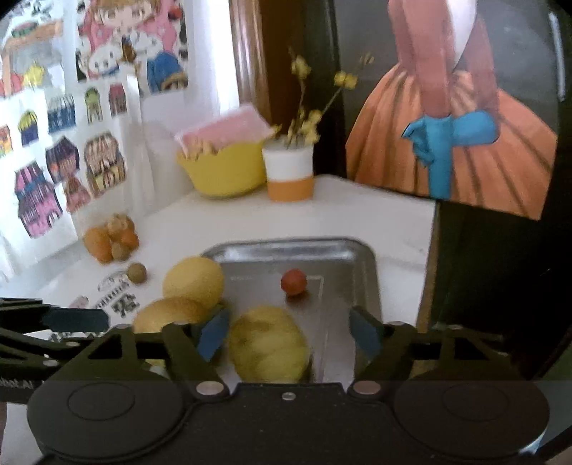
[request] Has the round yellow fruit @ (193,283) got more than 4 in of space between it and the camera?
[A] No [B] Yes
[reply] [B]
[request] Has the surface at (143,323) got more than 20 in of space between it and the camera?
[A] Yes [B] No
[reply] [B]
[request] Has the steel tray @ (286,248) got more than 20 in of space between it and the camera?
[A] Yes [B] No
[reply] [B]
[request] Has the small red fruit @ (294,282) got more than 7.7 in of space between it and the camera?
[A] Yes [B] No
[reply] [A]
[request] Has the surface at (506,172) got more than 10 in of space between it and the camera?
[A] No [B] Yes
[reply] [B]
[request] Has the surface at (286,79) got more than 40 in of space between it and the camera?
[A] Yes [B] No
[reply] [B]
